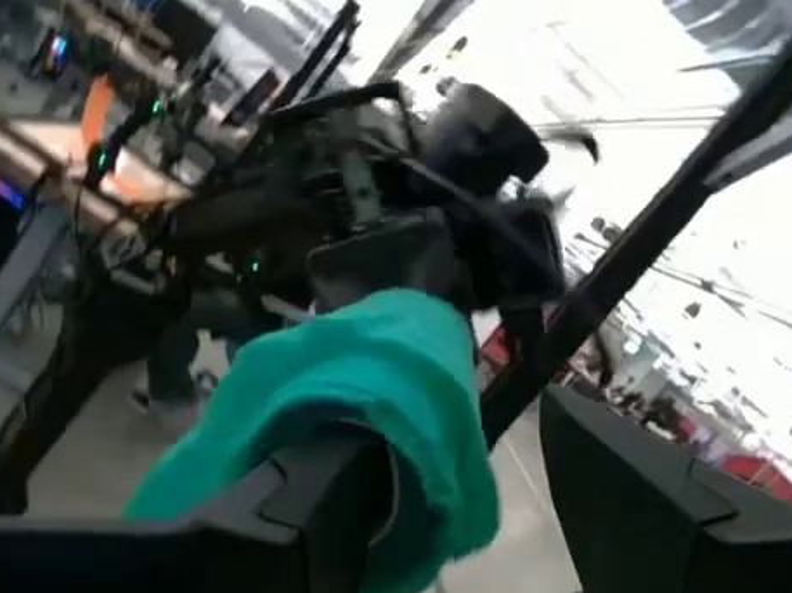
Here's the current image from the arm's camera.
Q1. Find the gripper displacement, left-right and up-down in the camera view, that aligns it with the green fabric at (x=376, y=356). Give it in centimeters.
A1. 1.4 centimetres to the left / 1.8 centimetres up

